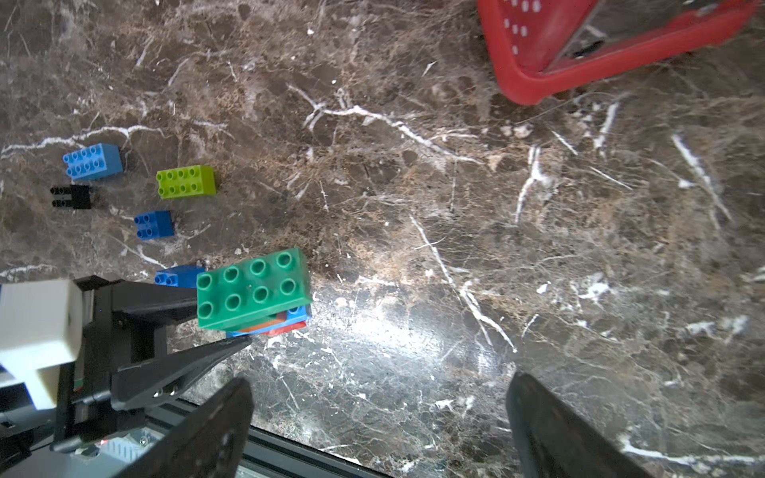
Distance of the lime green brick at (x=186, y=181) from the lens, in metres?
The lime green brick at (x=186, y=181) sits about 0.322 m away.
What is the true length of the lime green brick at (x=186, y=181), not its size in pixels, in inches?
Around 2.7 in long.
